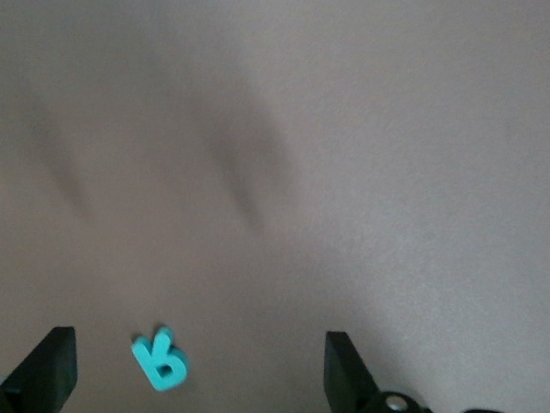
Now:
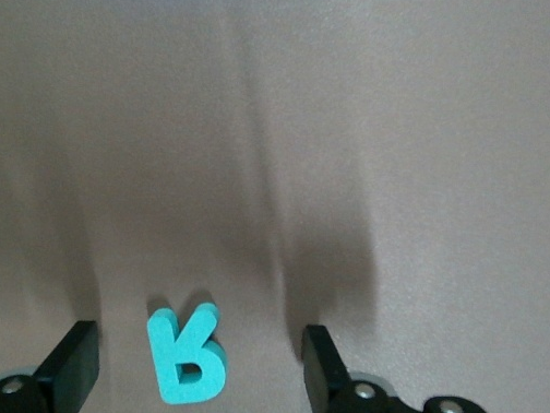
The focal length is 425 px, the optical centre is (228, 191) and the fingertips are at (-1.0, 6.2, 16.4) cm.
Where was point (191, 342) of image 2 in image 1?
[161, 353]
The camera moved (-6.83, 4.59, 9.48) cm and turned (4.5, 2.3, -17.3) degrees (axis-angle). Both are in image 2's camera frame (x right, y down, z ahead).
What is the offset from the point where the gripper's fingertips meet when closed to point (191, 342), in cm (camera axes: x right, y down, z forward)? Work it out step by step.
In image 1: (161, 353)
Lens distortion: small
With the camera's turn undone = (161, 353) rotated by (-4.5, -2.3, 17.3) degrees = (89, 362)
Parallax in x = 89 - 191 = -102 px
Pixels from centre = 89 - 228 = -139 px
Depth = (focal length × move right - pixels from centre × move ahead) / parallax = (425 × (-6.83) - (-139) × 9.48) / (-102) = (-2902.75 - (-1317.72)) / (-102) = -1585.03 / (-102) = 15.5 cm
Right of the camera = (x - centre x) × depth / focal length = (191 - 228) × 15.5 / 425 = -1.3 cm
Down from the camera = (y - centre y) × depth / focal length = (342 - 191) × 15.5 / 425 = 5.5 cm
From the fingertips = (right, down, depth) - fingertips = (-1.3, 5.5, 15.5) - (-1.0, 6.2, 16.4) = (-0.3, -0.7, -0.9) cm
If I closed now, would that point be between the fingertips? yes
